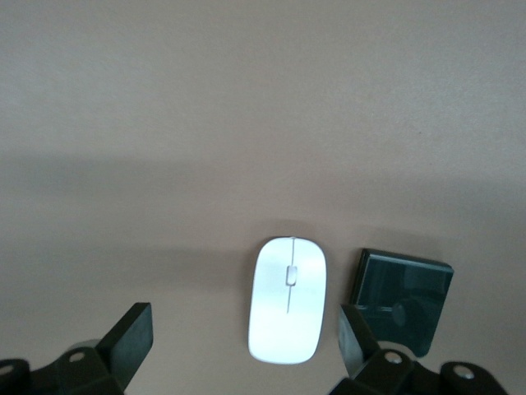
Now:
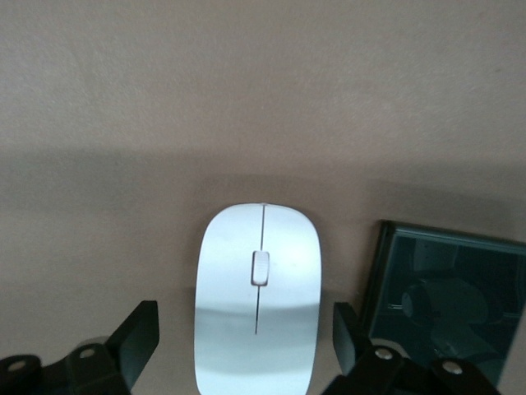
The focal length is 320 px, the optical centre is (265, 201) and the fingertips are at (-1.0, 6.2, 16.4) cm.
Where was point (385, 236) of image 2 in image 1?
[363, 258]
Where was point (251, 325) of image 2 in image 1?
[285, 308]
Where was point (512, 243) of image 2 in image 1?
[440, 264]
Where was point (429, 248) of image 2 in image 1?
[389, 266]
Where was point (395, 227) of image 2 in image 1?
[369, 253]
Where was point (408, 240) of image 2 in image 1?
[376, 261]
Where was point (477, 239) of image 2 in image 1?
[418, 261]
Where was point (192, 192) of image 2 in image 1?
[250, 229]
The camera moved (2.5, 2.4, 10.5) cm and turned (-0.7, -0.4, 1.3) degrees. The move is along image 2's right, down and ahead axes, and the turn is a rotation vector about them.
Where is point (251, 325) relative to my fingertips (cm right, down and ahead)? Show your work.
Match in image 1: (285, 308)
Lens distortion: small
Without the rotation = (285, 308) rotated by (0.7, 0.4, -1.3) degrees = (290, 303)
Shift in x = 290 - 251 = 39 px
Pixels from centre = 290 - 265 = 25 px
Depth = (focal length × move right - pixels from centre × move ahead) / shift = (320 × 2.5 - 25 × 10.5) / 39 = (800 - 262.5) / 39 = 537.5 / 39 = 13.8 cm
Right of the camera = (x - centre x) × depth / focal length = (251 - 265) × 13.8 / 320 = -0.6 cm
Down from the camera = (y - centre y) × depth / focal length = (325 - 201) × 13.8 / 320 = 5.3 cm
Offset = (right, down, depth) - fingertips = (-0.6, 5.3, 13.8) - (-1.0, 6.2, 16.4) = (0.4, -0.9, -2.6) cm
Between the fingers? maybe
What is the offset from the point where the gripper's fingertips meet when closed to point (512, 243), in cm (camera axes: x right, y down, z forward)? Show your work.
Match in image 1: (440, 264)
Lens distortion: small
Without the rotation = (440, 264) rotated by (0.7, 0.4, -1.3) degrees = (444, 256)
Shift in x = 444 - 512 = -68 px
Pixels from centre = 444 - 265 = 179 px
Depth = (focal length × move right - pixels from centre × move ahead) / shift = (320 × 2.5 - 179 × 10.5) / (-68) = (800 - 1879.5) / (-68) = -1079.5 / (-68) = 15.9 cm
Right of the camera ≈ 12.4 cm
Down from the camera ≈ 2.2 cm
Offset = (right, down, depth) - fingertips = (12.4, 2.2, 15.9) - (-1.0, 6.2, 16.4) = (13.4, -4.0, -0.5) cm
Between the fingers? no
